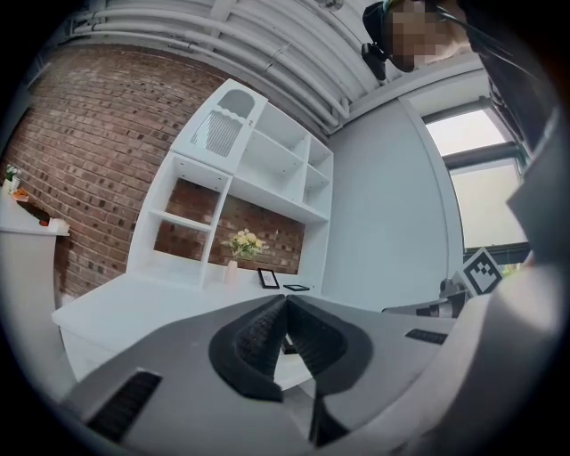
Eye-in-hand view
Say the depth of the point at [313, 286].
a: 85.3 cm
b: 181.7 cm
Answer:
a
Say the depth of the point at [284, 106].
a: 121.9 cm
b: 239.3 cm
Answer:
a
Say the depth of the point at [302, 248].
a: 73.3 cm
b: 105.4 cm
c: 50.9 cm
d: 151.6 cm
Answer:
b
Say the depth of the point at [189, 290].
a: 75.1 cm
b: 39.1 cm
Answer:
b
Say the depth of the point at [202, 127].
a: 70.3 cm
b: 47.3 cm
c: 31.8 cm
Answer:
b
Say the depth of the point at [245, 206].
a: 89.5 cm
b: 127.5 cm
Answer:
a
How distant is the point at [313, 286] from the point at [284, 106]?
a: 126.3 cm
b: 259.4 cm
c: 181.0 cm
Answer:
c
